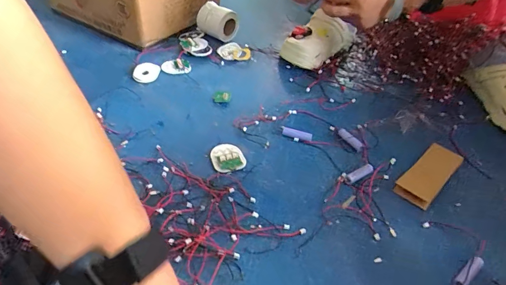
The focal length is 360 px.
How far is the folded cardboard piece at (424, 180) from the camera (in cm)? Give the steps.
Opposite edges: (447, 148), (407, 200)
Physical span ≈ 10.0 cm
Apparent span = √((447 - 407)² + (200 - 148)²) = 66 px
Distance = focal length × physical span / apparent span = 360 × 10.0 / 66 = 54.5 cm
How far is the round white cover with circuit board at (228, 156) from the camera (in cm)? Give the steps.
Opposite edges: (210, 159), (246, 159)
Physical span ≈ 5.6 cm
Apparent span = 246 - 210 = 36 px
Distance = focal length × physical span / apparent span = 360 × 5.6 / 36 = 56.0 cm
